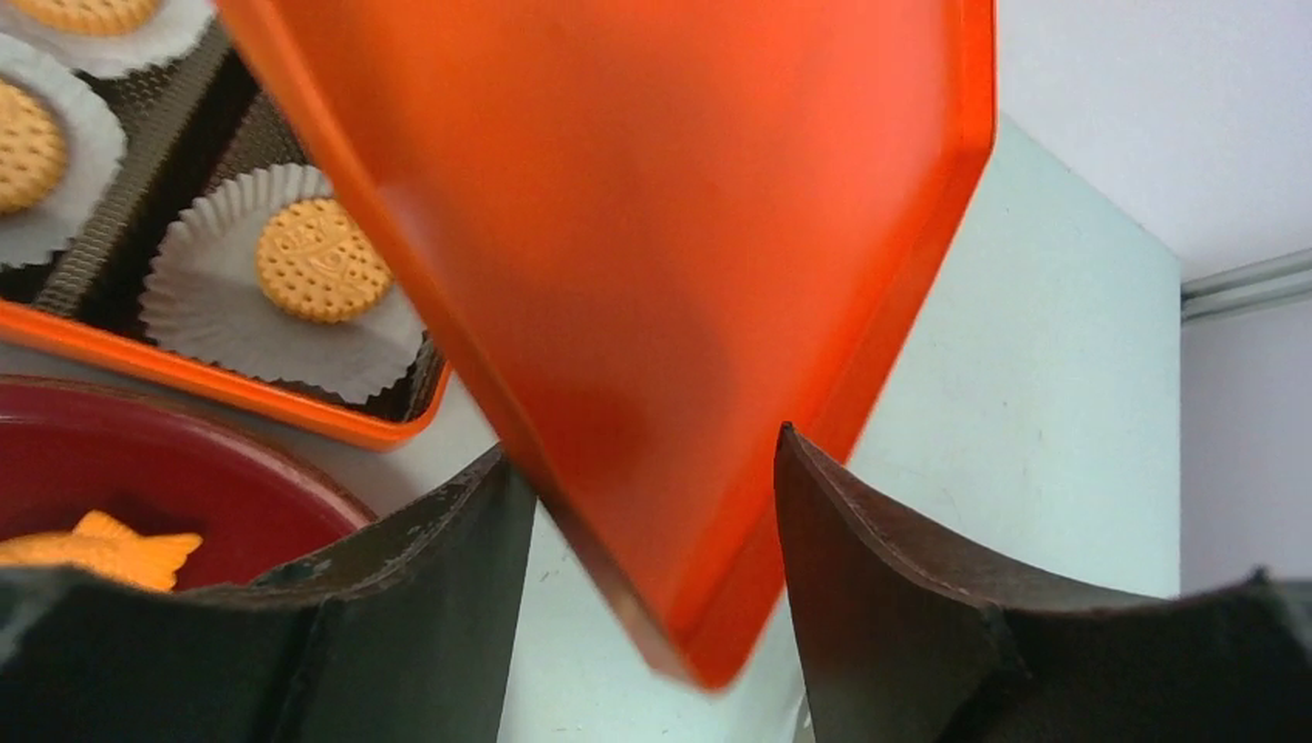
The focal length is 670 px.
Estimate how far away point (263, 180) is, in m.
0.244
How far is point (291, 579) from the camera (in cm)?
7.3
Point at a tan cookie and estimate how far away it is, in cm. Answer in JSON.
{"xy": [321, 270], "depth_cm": 24.6}
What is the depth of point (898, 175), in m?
0.266
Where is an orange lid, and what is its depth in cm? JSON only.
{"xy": [653, 181], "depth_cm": 15.5}
